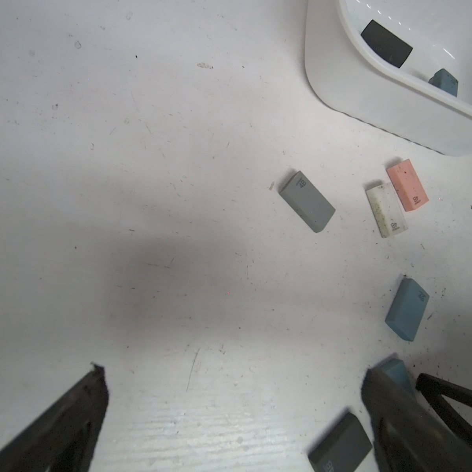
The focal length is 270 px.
Prompt: keeping the gripper still, which horizontal direction in the frame should the pink eraser at pixel x=402, y=174 go to line up with it?
Response: Left

Prompt: Looking at the picture, is the black eraser at pixel x=344, y=448 down or up from the pink eraser at pixel x=402, y=174? Just say which.
Response: Down

Prompt: Pick the pink eraser at pixel x=402, y=174 as your reference: is the grey eraser at pixel x=302, y=195 to the left or to the right in the frame?
Response: Left

Prompt: Where is the blue eraser at pixel x=410, y=303 vertically in the frame compared to the pink eraser at pixel x=402, y=174, up or down?
Response: Down

Prompt: As the camera sees it, how much left or right, up or down, and forward or back does the grey eraser at pixel x=302, y=195 need to travel to get to the black eraser at pixel x=344, y=448? In centimeters, please.
Response: Right 2.2 centimeters, then down 16.9 centimeters, then back 2.8 centimeters

Prompt: If the gripper wants to line up with the blue eraser at pixel x=410, y=303, which way should it move laterally?
Response: Right

Prompt: Does a 40 centimeters forward stroke of the gripper carry the fingertips past the pink eraser at pixel x=402, y=174?
Response: Yep

